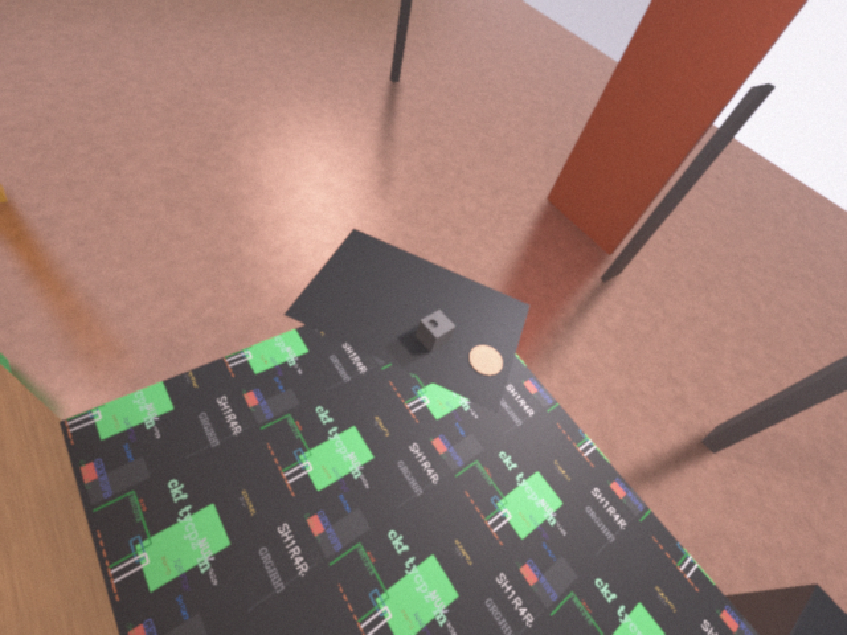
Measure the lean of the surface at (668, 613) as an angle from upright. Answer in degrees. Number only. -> 90
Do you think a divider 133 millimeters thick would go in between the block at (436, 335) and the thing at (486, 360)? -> No.
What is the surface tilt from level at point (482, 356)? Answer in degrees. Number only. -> 0
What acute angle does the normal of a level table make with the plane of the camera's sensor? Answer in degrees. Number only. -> 51
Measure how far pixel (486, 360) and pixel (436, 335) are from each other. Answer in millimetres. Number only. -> 162
